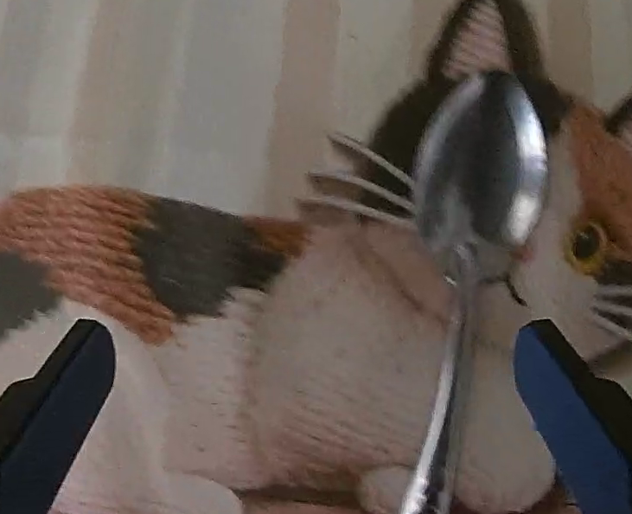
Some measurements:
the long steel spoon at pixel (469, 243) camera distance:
14.0 centimeters
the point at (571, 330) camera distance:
14.3 centimeters
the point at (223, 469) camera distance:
14.9 centimeters
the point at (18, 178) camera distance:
15.1 centimeters
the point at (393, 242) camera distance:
14.5 centimeters
